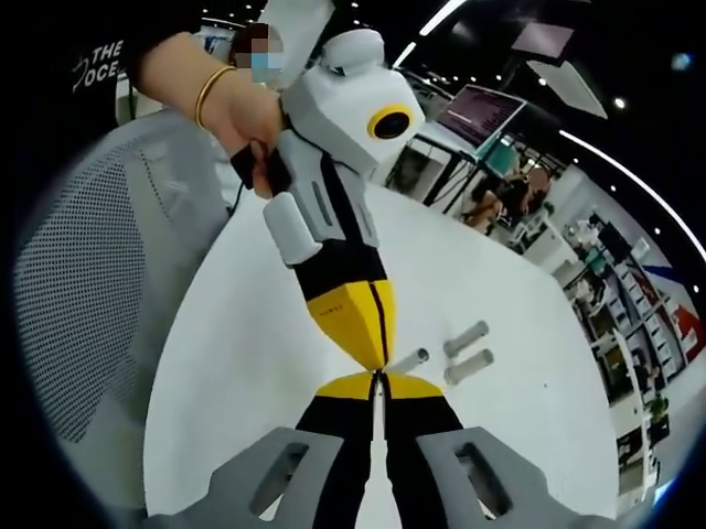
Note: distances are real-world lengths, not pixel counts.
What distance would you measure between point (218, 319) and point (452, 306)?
32.3 centimetres

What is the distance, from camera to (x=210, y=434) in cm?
11.7

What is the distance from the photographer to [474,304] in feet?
1.267

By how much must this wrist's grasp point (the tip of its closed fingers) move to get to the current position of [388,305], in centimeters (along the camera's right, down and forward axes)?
(0.7, -4.2, 0.2)

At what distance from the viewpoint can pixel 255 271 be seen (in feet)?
0.801

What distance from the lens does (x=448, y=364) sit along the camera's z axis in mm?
272

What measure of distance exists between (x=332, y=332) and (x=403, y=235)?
343 mm

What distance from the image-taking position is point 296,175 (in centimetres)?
9.8

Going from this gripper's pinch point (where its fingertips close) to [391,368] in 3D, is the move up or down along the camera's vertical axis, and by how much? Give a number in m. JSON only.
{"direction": "down", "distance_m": 0.045}

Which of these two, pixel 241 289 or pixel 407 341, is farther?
pixel 407 341

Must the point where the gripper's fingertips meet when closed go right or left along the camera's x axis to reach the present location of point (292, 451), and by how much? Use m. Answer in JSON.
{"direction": "left", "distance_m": 0.024}

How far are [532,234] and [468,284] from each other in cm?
351.3

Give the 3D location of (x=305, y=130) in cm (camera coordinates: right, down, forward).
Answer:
(-3.3, -7.2, 10.3)

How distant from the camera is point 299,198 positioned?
0.320 feet

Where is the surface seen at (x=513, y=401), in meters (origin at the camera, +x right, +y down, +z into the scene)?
(0.224, 0.204, 0.266)

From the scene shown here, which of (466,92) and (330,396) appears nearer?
(330,396)

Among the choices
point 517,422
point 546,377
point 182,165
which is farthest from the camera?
point 546,377

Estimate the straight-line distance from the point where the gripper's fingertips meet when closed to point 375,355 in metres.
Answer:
0.021

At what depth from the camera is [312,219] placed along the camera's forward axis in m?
0.099

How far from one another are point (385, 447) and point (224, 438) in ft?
0.469

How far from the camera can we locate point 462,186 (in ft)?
5.629

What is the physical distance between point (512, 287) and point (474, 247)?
0.144 meters

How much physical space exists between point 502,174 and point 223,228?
73.99 inches

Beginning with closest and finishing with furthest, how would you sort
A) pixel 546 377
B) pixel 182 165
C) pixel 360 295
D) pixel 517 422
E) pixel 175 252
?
1. pixel 360 295
2. pixel 182 165
3. pixel 175 252
4. pixel 517 422
5. pixel 546 377

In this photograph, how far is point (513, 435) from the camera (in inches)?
8.71

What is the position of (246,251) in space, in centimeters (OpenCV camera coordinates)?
(-14.6, -2.1, 25.6)

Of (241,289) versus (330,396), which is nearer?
(330,396)
